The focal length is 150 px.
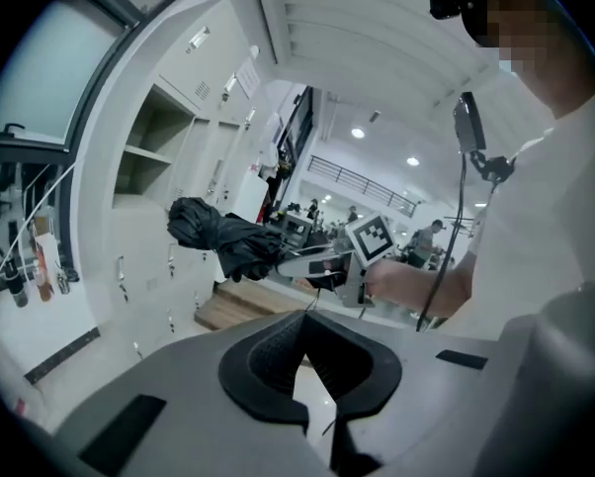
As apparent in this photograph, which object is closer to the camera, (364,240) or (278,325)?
(278,325)

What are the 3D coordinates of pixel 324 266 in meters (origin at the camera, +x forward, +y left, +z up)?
(0.235, -0.044, -0.045)

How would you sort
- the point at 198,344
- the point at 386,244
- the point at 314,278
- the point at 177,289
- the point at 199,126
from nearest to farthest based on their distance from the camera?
1. the point at 198,344
2. the point at 386,244
3. the point at 314,278
4. the point at 199,126
5. the point at 177,289

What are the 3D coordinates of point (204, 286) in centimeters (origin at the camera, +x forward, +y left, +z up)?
(105.3, 74.6, -38.3)

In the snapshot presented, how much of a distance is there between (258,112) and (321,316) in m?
1.208

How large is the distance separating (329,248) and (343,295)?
0.085m

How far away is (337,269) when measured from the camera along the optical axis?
0.233m

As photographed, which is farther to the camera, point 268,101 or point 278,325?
point 268,101

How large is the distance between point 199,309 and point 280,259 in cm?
120.3

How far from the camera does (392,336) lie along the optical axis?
0.227 ft

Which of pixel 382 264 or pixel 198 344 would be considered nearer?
pixel 198 344

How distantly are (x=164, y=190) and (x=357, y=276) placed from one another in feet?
2.617

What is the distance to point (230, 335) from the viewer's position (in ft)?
0.220

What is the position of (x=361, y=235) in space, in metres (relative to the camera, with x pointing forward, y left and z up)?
(0.209, -0.094, 0.005)

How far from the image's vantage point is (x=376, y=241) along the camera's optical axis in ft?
0.684

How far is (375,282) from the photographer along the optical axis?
0.234m

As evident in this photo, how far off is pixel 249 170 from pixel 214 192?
685 mm

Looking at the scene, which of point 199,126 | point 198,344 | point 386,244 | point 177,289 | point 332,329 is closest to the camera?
point 198,344

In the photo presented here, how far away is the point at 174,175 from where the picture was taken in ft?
1.639

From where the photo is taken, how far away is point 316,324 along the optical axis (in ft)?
0.290

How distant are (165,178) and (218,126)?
33.3cm

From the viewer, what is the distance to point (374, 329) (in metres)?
0.080

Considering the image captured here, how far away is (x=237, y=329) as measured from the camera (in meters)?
0.075
